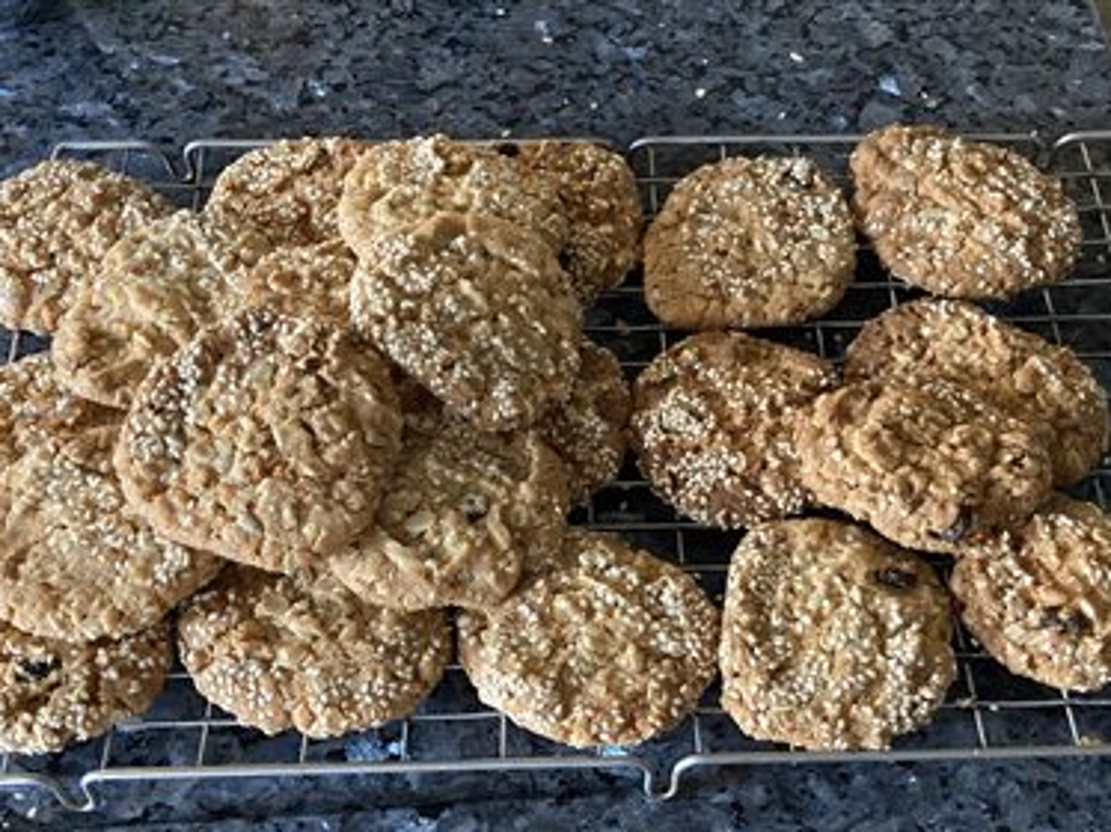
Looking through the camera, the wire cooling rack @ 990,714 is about 63.7 cm away.
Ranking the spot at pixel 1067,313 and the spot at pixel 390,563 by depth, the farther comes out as the spot at pixel 1067,313.
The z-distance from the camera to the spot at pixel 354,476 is 60.0 cm.
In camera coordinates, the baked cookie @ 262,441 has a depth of 60.2 cm.
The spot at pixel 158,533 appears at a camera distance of 60.3 cm.
